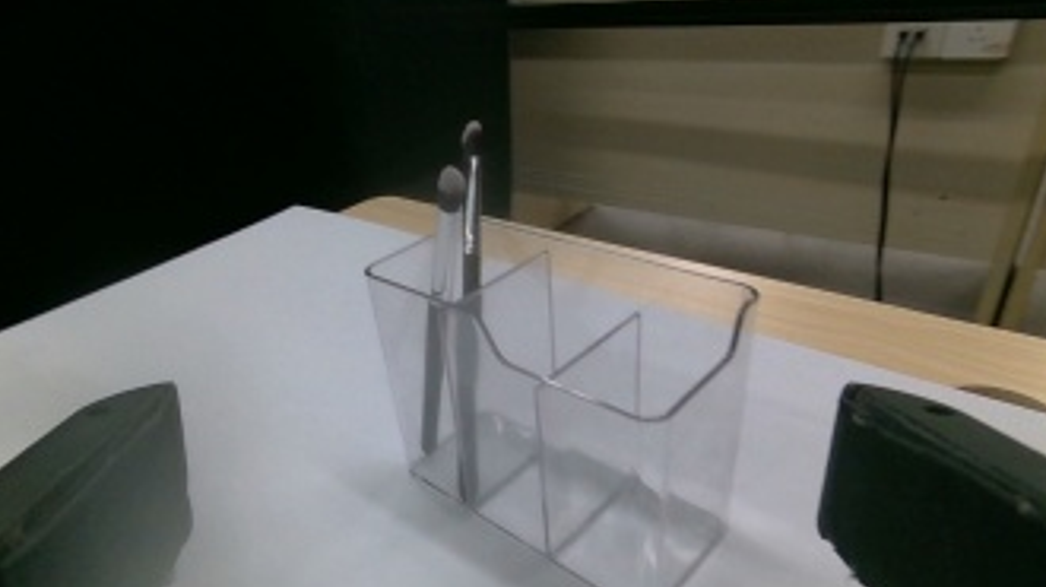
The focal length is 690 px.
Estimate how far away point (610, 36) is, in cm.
144.3
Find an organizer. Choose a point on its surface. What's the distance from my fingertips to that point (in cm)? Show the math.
Where the fingertips would meet: pixel (497, 403), depth ≈ 11.2 cm
Organizer: pixel (568, 375), depth ≈ 22.7 cm
Ahead = object depth - fingertip depth = 22.7 - 11.2 = 11.5 cm
Right of the fingertips ≈ 3.3 cm
Down from the fingertips ≈ -0.2 cm
Distance = √(ahead² + right² + down²) = √(11.5² + 3.3² + (-0.2)²) = 12.0 cm
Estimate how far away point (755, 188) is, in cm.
139.2
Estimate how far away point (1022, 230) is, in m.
1.142
